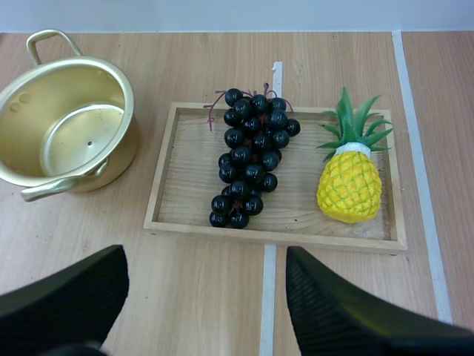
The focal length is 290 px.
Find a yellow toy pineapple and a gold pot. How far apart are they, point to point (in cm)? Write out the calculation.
Yellow toy pineapple: at (349, 189), depth: about 25.1 cm
Gold pot: at (69, 131), depth: about 37.3 cm
Difference in the image plane: about 32.7 cm
Depth difference = 37.3 - 25.1 = 12.2 cm
Distance = sqrt(difference in the image plane^2 + depth difference^2) = sqrt(32.7^2 + 12.2^2) = 34.9 cm
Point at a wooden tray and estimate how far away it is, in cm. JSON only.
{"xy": [187, 183], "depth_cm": 32.9}
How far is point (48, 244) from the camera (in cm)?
32.4
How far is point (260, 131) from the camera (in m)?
0.310
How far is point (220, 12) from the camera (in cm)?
39.7
